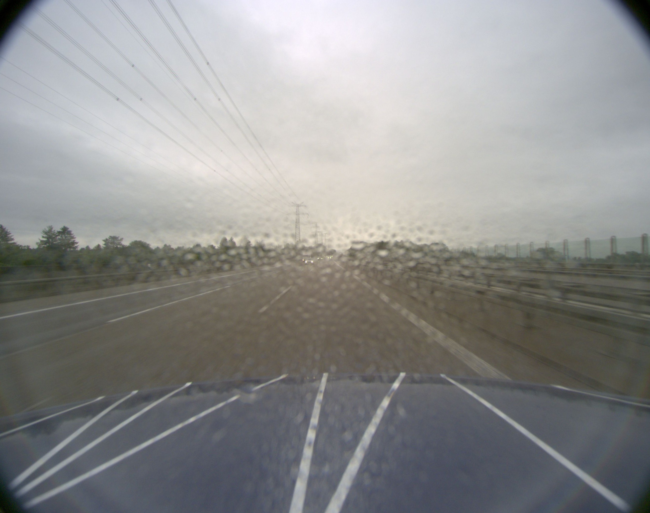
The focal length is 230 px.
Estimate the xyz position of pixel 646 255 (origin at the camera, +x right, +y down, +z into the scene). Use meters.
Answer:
(25.68, -0.31, 18.31)

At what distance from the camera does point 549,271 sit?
85.3ft

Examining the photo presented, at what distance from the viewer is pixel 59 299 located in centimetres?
1047

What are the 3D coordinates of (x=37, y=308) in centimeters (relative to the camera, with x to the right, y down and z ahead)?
(-1072, 185, 848)

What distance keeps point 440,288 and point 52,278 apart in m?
19.6

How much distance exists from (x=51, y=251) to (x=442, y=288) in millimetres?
120456

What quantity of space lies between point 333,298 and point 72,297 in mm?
12710

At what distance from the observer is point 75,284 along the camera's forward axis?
13.1 metres

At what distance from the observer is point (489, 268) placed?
33.2 metres

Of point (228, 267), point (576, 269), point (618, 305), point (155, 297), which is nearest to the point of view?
point (618, 305)

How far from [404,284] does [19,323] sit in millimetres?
13701

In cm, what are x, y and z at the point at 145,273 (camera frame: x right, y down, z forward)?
(-1398, 113, 1764)

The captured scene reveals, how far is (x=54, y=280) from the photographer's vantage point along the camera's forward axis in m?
11.8

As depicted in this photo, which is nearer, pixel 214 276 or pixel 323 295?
pixel 323 295

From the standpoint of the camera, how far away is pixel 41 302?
9.80 m

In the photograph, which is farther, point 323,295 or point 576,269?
point 576,269

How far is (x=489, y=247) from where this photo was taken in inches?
1422

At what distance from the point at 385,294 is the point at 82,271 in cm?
1833

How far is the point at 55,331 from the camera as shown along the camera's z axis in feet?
18.3

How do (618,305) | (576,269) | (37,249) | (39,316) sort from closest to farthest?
(618,305) → (39,316) → (576,269) → (37,249)

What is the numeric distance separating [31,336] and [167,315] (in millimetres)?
2597

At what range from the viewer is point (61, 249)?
259 ft

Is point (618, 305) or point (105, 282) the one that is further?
point (105, 282)
